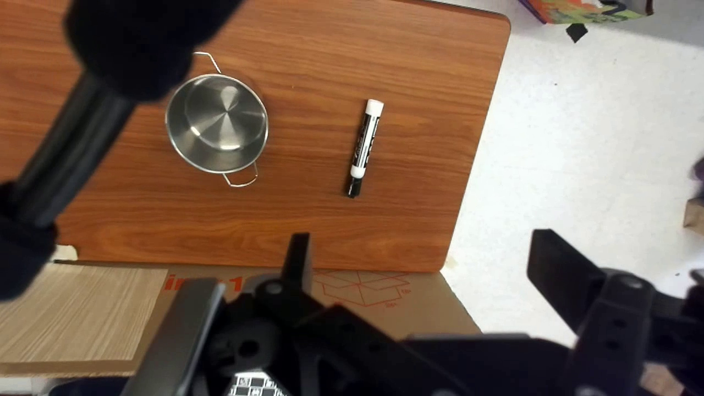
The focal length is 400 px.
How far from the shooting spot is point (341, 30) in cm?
42.9

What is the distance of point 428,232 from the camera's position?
1.803 feet

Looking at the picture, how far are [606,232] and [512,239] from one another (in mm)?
354

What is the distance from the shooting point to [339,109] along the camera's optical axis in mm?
465

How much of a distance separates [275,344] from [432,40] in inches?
16.47

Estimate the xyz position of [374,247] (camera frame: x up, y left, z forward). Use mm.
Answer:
(-66, -30, 545)

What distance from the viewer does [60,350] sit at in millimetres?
380

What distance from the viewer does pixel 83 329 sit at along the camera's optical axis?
407 mm

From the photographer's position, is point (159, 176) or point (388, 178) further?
point (388, 178)

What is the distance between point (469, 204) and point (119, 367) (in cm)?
109.5

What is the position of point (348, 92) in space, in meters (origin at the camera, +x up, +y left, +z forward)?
(0.122, 0.003, 0.458)

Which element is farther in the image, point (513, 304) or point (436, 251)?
point (513, 304)

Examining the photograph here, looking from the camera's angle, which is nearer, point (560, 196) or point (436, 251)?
point (436, 251)

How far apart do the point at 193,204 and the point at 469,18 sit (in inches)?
14.95

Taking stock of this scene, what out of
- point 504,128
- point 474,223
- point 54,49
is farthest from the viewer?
point 474,223

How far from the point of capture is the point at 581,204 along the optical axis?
4.429ft

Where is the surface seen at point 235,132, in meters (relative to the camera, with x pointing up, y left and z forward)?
(0.075, 0.131, 0.453)

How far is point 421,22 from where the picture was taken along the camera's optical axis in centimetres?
43.7

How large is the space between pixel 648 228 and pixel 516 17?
0.924 m

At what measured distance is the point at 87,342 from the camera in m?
0.392

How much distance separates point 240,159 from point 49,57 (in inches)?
8.05

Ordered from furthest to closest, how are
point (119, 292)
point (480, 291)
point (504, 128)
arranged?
point (480, 291) > point (504, 128) > point (119, 292)

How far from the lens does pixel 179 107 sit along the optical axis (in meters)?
0.427
